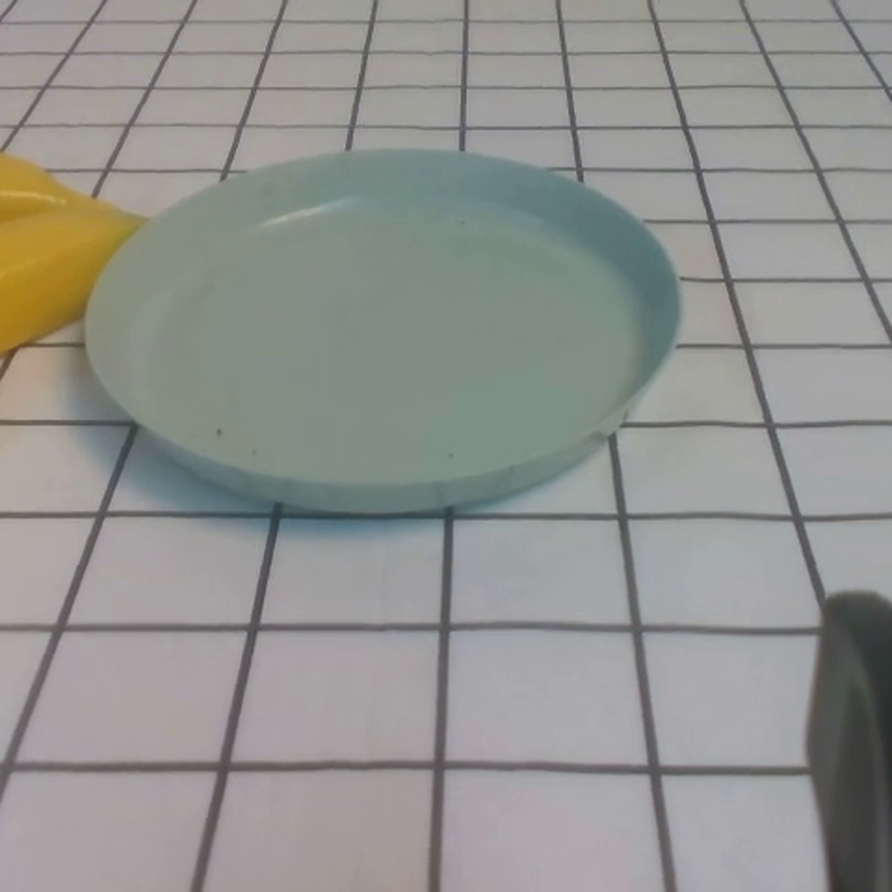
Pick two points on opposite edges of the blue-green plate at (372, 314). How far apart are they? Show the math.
True size ≈ 19.1 cm
Edges: (84, 331), (677, 331)
Size in the image = 677 − 84 = 593 px
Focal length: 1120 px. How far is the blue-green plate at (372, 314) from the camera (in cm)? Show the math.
Distance = focal length × true size ÷ size in the image = 1120 × 19.1 ÷ 593 = 36.1 cm
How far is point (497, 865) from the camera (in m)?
0.246
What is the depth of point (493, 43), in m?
0.581
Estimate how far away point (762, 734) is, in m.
0.271
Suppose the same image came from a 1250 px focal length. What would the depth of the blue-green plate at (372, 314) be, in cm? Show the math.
Distance = focal length × true size ÷ size in the image = 1250 × 19.1 ÷ 593 = 40.3 cm
